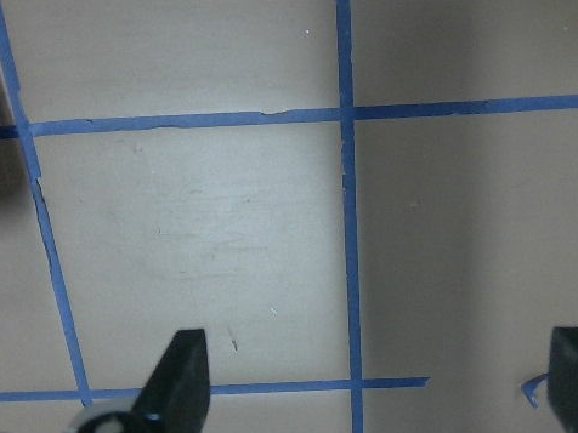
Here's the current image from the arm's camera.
Prompt: Estimate depth: the spot at pixel <139, 166>. (in cm)
Response: About 42.9 centimeters.

Prompt: Checking: how far is the spot at pixel <523, 329> from the spot at pixel <318, 265>, in cm?
Response: About 17.5 centimeters.

Prompt: In this picture, how far from the camera is the spot at pixel <152, 132>, in cm?
Response: Depth: 42.1 centimeters.

Prompt: From this vantage point, how far off is the spot at pixel <38, 119>, in cm?
Response: It's roughly 42.5 centimeters from the lens.

Prompt: From this vantage point, how far off is the spot at pixel <259, 87>, in cm?
Response: About 40.5 centimeters.

Prompt: Can you tell how far the spot at pixel <318, 265> is from the camera, in cm?
Response: That's 44.2 centimeters.

